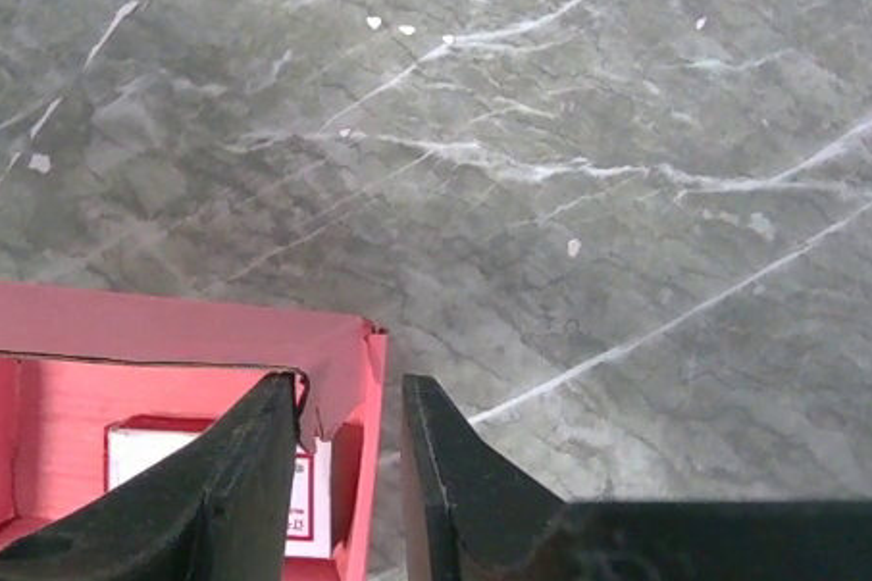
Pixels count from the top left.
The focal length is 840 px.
How far is the paper box near (147, 354) from the end of the gripper fingers? Round it.

5 centimeters

